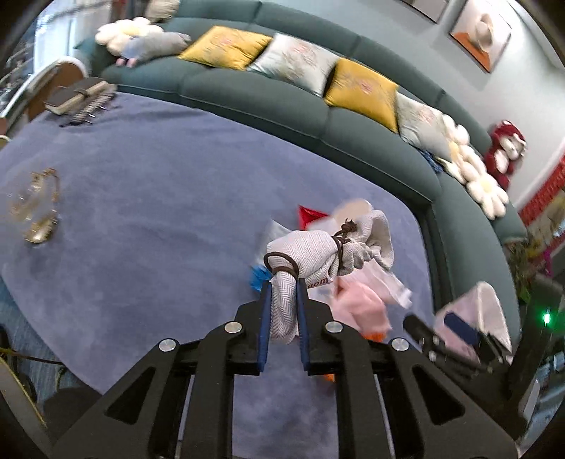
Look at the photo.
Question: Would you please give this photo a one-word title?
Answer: Tidying

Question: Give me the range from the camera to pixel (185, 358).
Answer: 0.064 m

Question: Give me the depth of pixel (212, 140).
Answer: 0.421 m

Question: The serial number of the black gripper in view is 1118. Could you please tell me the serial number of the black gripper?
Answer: The serial number of the black gripper is 1118.

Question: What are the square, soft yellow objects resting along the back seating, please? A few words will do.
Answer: Yellow throw cushions

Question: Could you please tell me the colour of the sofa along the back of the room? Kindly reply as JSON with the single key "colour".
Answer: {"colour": "green"}

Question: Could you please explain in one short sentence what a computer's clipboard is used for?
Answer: A clipboard temporarily holds copied or cut data so that it can be pasted elsewhere.

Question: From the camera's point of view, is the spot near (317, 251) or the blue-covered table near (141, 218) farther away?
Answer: the blue-covered table

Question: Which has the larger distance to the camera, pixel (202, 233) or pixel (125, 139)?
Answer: pixel (125, 139)

